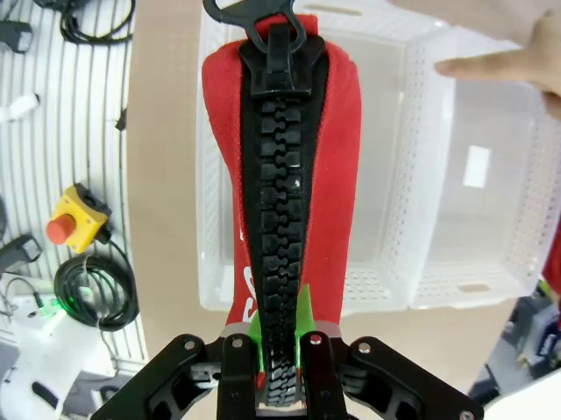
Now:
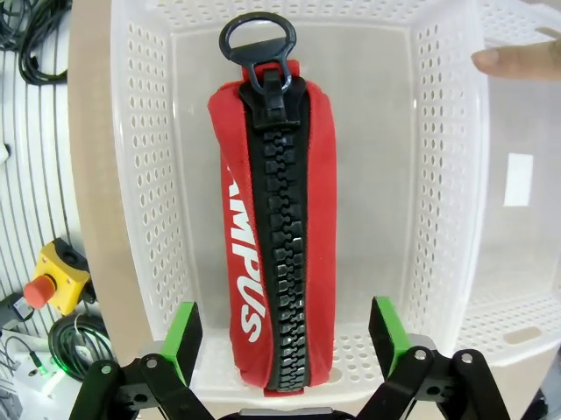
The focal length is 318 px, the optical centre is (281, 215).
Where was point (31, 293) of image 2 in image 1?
[55, 230]
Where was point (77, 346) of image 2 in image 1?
[81, 287]
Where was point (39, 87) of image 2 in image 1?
[77, 46]
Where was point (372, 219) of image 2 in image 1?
[361, 180]
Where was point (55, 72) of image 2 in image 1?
[95, 34]
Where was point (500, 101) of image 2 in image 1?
[468, 105]
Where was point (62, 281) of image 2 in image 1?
[82, 221]
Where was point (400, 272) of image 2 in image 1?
[378, 224]
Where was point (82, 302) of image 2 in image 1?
[94, 243]
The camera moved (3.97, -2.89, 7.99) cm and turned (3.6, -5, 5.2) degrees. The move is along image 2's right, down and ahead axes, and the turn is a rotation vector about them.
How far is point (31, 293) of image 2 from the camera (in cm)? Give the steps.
Match in image 1: (55, 230)
Lens distortion: too large to triangulate
Depth by eye ≈ 30.7 cm
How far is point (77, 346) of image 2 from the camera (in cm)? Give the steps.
Match in image 1: (81, 287)
Lens distortion: too large to triangulate
Depth by eye ≈ 42.6 cm
